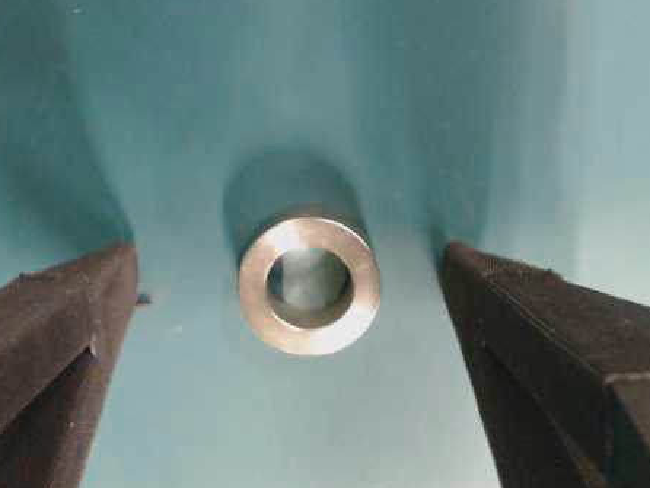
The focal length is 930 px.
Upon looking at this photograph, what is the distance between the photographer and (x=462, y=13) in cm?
16.2

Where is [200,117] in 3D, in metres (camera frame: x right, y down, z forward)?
(-0.022, -0.023, 0.165)

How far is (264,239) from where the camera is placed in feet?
0.54

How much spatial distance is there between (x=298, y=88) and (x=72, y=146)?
1.64 inches

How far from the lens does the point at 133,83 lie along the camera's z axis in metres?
0.16

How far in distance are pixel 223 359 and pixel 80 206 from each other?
0.128 feet

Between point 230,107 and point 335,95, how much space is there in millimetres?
19

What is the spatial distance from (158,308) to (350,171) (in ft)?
0.14

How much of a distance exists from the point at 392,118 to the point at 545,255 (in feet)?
0.13

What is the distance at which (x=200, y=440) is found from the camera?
18.0 centimetres

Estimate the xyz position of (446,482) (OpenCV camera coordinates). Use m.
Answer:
(0.024, 0.047, 0.184)

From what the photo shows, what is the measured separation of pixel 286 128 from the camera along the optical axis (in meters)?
0.17

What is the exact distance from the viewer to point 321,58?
0.536 ft

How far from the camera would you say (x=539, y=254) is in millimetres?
173

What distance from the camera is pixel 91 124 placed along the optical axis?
0.16 metres

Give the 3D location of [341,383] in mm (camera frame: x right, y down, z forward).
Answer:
(3, 27, 178)

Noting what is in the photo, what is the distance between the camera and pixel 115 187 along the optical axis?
16.7 cm
